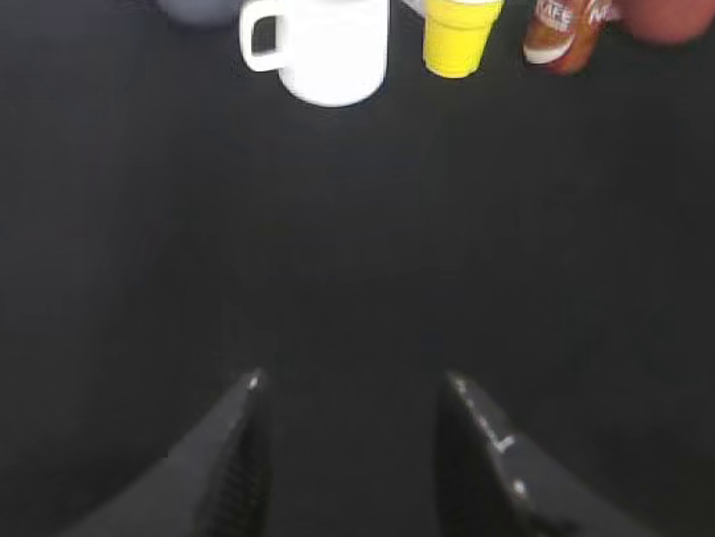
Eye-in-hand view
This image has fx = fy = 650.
Query: Measured from the camera, is the spot at (12, 438) farther than the spot at (185, 113)? Answer yes or no.
Result: No
Query: Quick one: the spot at (146, 439) or the spot at (160, 277), which is farther out from the camera? Reply in plain English.
Result: Depth comparison of the spot at (160, 277) and the spot at (146, 439): the farther is the spot at (160, 277).
Query: what is distance of the spot at (413, 103) to the camera
Roughly is fine. Reply in plain English.
Result: Looking through the camera, the spot at (413, 103) is about 52 centimeters away.
Query: Camera-to-spot at (442, 183) range? Roughly is fine. Reply in plain English.
Result: The spot at (442, 183) has a depth from the camera of 47 centimeters.
Query: camera to the spot at (298, 154) distance pls
Roughly is fine. Reply in plain English.
Result: Looking through the camera, the spot at (298, 154) is about 48 centimeters away.
